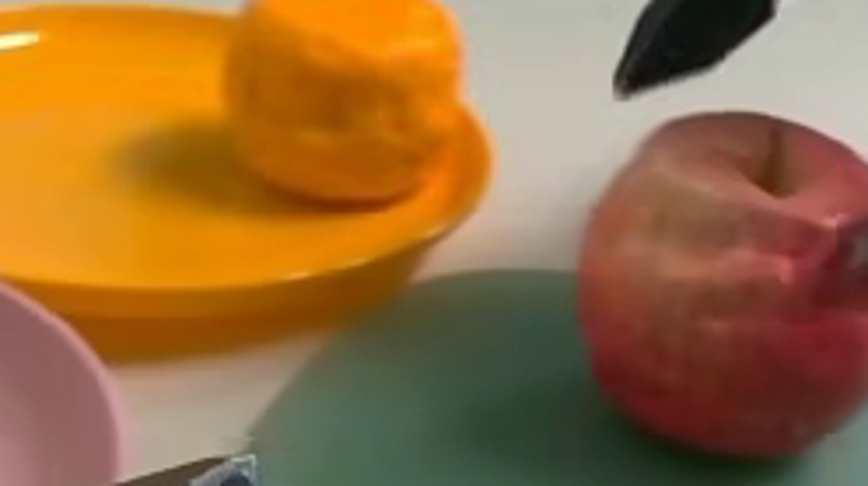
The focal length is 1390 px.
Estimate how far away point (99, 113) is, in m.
0.428
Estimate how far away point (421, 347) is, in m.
0.340
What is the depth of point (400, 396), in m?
0.319
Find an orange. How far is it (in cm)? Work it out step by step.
Position in the image: (344, 68)
Opposite edges: (225, 90), (456, 90)
Size in the image = 456 - 225 = 231 px
True size ≈ 6.4 cm
Distance = focal length · true size / size in the image = 1390 · 6.4 / 231 = 38.5 cm
